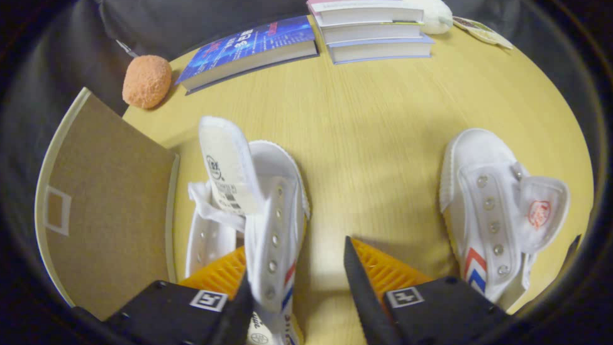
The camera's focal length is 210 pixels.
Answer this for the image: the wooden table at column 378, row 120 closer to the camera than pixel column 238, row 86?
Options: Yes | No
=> Yes
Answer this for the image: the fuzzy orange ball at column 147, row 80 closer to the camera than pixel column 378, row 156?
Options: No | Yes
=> No
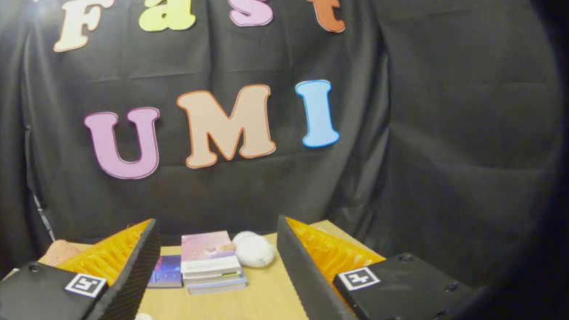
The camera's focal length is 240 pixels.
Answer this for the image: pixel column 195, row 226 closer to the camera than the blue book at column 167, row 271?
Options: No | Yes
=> No
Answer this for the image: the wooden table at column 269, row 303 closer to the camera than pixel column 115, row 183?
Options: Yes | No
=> Yes
